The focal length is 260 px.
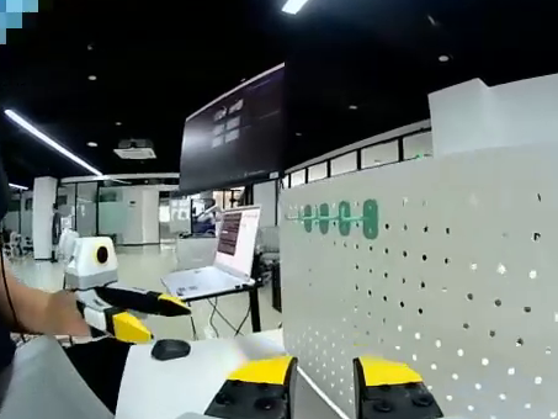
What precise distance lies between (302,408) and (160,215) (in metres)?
5.470

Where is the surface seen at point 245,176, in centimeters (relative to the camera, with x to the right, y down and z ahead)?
(-9.8, -9.5, 75.4)

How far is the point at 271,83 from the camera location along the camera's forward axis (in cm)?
70.2

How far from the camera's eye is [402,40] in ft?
6.037

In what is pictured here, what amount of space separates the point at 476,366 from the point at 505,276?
8.0 cm

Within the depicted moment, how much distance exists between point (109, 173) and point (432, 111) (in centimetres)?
607.8

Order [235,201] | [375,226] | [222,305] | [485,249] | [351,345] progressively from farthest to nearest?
[235,201]
[222,305]
[351,345]
[375,226]
[485,249]

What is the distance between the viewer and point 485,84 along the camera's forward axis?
6.400 feet

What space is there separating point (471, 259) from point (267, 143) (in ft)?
1.980

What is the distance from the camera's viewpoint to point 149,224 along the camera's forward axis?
5.091 metres

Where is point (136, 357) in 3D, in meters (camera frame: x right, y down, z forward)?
(-0.357, 0.332, 0.478)

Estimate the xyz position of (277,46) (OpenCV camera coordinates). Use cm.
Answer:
(-7.5, -162.2, 222.6)

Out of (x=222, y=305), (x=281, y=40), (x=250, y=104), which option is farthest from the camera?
(x=222, y=305)

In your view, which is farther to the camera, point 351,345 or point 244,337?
point 244,337

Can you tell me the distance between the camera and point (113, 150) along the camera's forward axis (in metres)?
4.632

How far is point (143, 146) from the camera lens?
15.147 ft

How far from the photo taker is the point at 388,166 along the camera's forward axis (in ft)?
0.814

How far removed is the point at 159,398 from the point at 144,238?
5.378 meters

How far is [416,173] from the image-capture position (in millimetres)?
212

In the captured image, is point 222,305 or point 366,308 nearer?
point 366,308

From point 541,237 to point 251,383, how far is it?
184mm

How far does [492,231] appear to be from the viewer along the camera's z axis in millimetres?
140

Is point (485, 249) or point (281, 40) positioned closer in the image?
point (485, 249)
